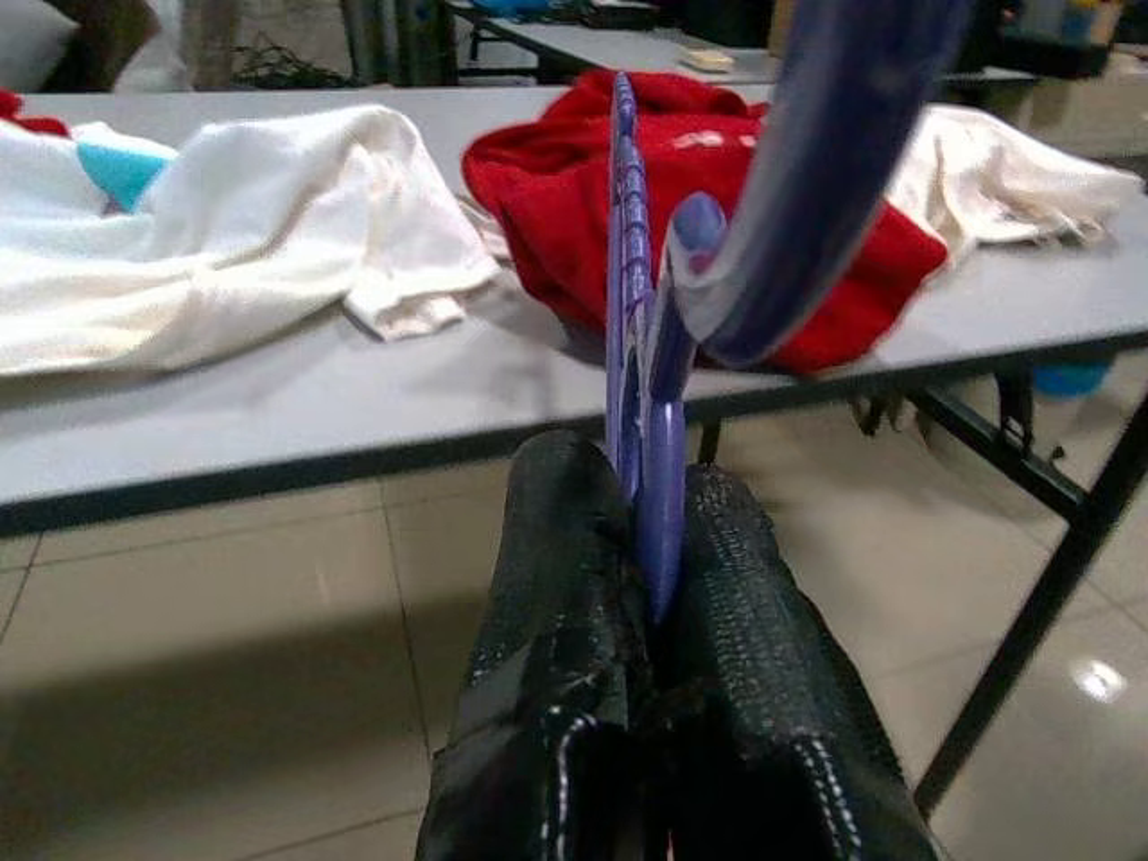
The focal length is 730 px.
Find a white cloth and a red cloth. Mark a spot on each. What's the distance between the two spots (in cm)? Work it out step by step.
White cloth: at (277, 219), depth ~ 34.5 cm
Red cloth: at (544, 225), depth ~ 31.0 cm
Offset in the image plane ~ 13.0 cm
Depth offset = 34.5 - 31.0 = 3.5 cm
Distance = sqrt(offset in the image plane**2 + depth offset**2) = sqrt(13.0**2 + 3.5**2) = 13.5 cm
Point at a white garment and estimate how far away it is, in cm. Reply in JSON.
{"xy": [974, 180], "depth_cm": 50.0}
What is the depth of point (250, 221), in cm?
34.0
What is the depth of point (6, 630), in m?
0.99
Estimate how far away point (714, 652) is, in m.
0.06
